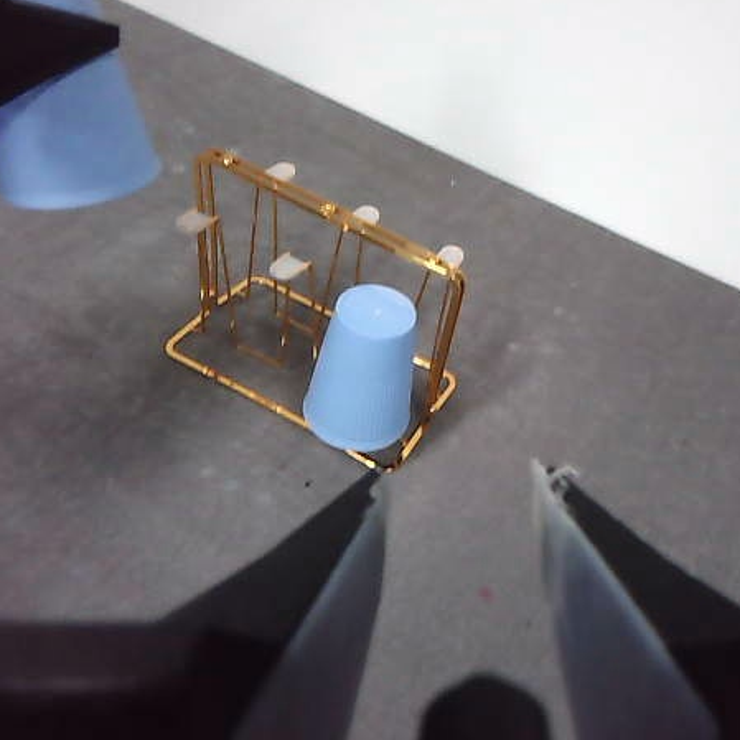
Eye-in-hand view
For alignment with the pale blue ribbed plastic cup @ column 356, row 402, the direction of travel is left.
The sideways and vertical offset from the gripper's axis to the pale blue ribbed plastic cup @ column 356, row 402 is 3.3 in to the left and 6.1 in down.
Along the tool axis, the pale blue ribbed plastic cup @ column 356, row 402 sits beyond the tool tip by 14.4 in.
